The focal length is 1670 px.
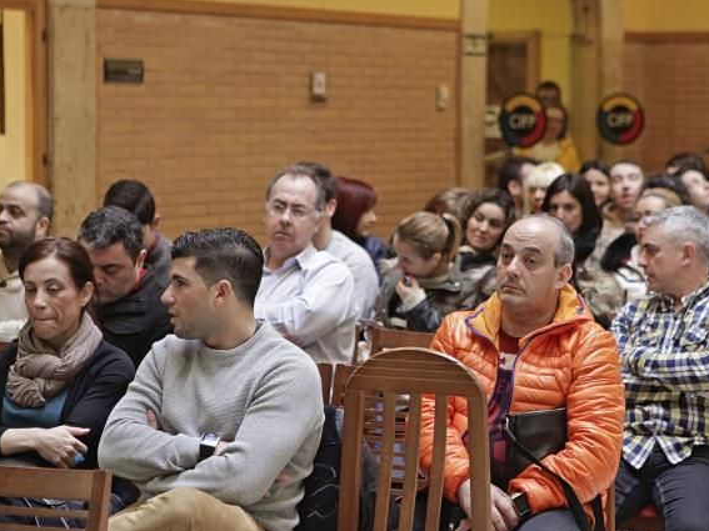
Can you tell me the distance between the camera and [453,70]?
478 inches

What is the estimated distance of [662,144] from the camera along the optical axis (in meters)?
15.0

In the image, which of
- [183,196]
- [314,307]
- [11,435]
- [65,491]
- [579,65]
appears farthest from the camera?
[579,65]

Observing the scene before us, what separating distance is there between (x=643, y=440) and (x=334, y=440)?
3.92 feet

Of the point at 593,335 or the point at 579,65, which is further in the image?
the point at 579,65

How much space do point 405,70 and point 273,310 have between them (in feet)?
20.0

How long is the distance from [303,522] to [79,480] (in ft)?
2.24

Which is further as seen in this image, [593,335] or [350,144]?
[350,144]

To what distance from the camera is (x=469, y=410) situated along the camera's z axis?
12.2 feet

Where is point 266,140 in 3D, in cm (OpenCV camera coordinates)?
(-54, -77, 1024)

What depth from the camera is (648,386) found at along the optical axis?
4911mm

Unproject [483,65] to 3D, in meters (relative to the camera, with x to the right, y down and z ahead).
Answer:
(0.97, -1.51, 12.51)

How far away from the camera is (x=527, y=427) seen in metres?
4.22

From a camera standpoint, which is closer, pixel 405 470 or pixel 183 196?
pixel 405 470

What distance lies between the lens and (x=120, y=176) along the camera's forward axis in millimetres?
9191

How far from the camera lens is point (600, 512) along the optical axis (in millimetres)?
4342

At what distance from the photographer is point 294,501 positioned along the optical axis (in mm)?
3983

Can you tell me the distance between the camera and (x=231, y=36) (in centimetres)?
993

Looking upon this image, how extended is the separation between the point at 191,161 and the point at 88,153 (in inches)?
34.7

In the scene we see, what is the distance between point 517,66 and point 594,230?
7.57 metres

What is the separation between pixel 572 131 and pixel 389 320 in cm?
848

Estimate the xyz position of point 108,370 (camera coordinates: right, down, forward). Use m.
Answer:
(-0.64, 0.27, 4.39)

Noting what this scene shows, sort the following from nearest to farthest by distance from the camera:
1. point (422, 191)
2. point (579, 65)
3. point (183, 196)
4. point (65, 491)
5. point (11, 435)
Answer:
point (65, 491)
point (11, 435)
point (183, 196)
point (422, 191)
point (579, 65)
